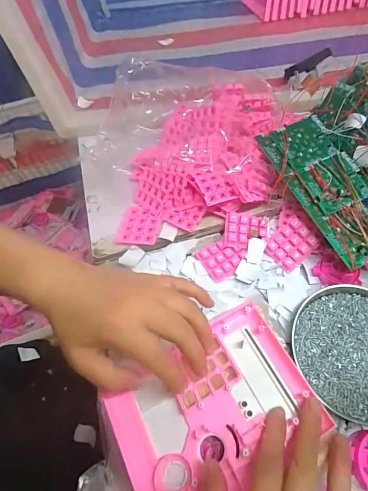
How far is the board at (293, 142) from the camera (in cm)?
42.5
